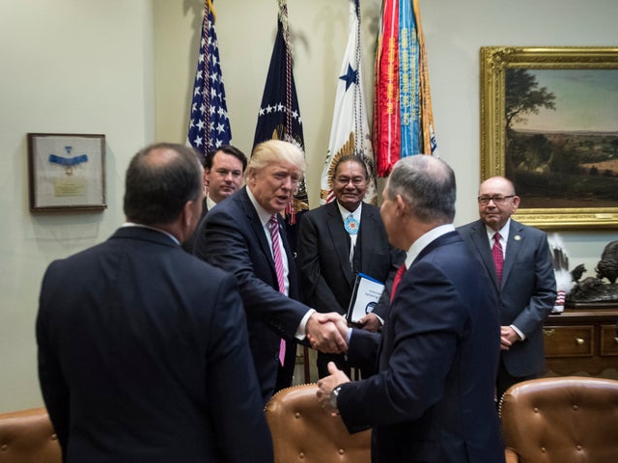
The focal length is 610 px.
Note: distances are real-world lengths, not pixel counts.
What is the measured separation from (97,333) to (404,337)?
0.78 m

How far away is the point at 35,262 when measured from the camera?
13.0ft

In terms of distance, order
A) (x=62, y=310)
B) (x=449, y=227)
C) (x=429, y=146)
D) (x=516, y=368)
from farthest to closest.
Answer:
(x=429, y=146) > (x=516, y=368) > (x=449, y=227) > (x=62, y=310)

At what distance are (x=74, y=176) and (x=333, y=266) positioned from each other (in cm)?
179

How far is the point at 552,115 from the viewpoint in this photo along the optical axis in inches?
198

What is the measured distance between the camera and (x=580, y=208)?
5.06 meters

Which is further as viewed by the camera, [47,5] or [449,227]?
[47,5]

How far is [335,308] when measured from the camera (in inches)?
143

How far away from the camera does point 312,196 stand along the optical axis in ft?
16.5

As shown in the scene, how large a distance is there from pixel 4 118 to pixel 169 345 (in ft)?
10.2

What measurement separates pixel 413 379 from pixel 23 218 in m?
3.18

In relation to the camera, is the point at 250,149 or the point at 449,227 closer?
the point at 449,227

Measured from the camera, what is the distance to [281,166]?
8.89 feet

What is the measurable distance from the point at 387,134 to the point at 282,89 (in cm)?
87

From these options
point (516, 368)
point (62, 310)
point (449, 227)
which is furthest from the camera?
point (516, 368)

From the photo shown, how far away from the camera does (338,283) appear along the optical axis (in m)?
3.75

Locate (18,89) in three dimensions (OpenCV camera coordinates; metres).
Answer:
(-1.83, -0.90, 3.90)

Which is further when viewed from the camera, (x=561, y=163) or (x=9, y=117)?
(x=561, y=163)

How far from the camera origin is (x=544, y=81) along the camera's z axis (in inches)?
197

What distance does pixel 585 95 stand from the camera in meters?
5.05

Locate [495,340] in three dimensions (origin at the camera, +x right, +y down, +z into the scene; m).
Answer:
(0.55, 0.32, 1.79)

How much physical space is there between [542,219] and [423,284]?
3.72 metres

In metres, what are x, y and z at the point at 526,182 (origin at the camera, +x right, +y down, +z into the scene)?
(1.80, -0.40, 5.04)
